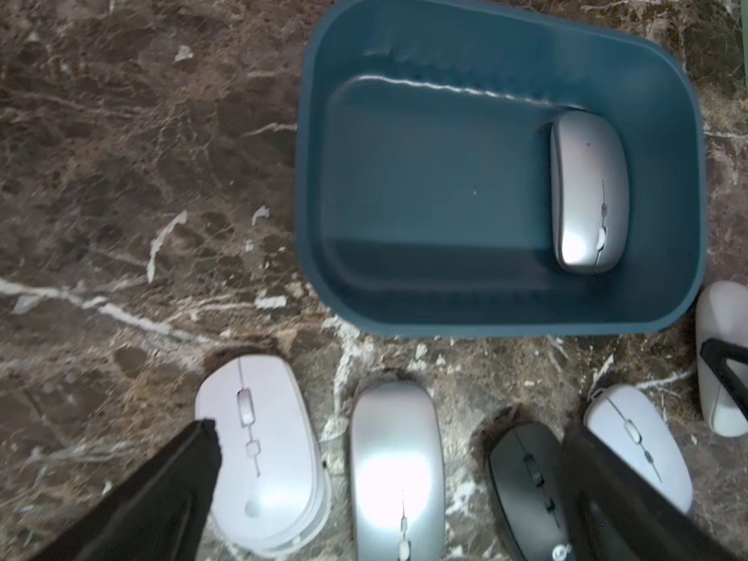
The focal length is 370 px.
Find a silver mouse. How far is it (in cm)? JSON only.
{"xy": [588, 158], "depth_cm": 25.2}
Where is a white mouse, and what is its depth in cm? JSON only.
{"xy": [624, 421], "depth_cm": 25.3}
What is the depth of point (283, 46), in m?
0.23
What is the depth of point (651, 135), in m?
0.25
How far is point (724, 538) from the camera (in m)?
0.29
